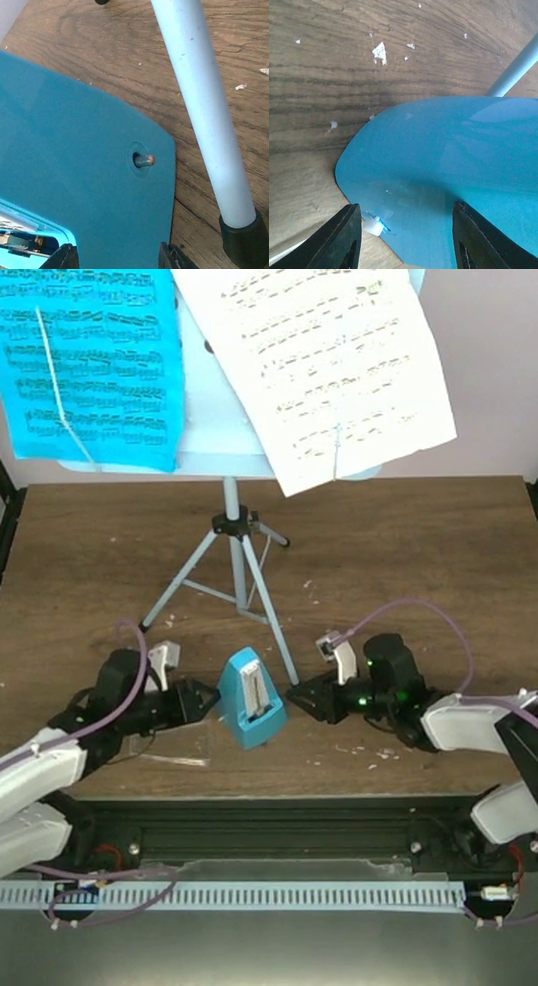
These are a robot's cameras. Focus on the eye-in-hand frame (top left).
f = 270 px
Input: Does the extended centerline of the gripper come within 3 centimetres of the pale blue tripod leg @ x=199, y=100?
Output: no
